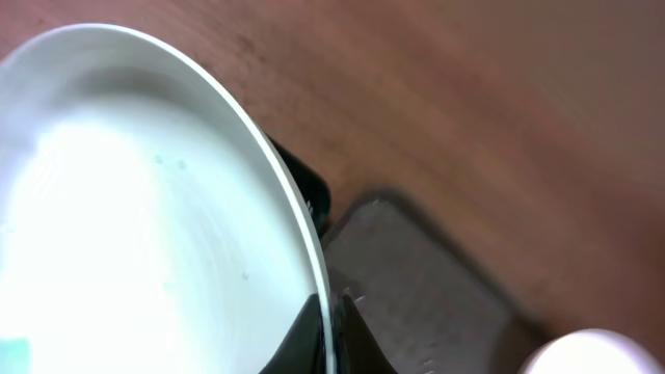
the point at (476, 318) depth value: 34 cm.
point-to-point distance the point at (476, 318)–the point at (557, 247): 17 cm.
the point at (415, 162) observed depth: 38 cm.
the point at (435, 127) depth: 41 cm.
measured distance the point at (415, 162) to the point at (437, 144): 4 cm.
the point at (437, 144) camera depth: 40 cm.
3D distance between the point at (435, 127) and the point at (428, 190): 9 cm.
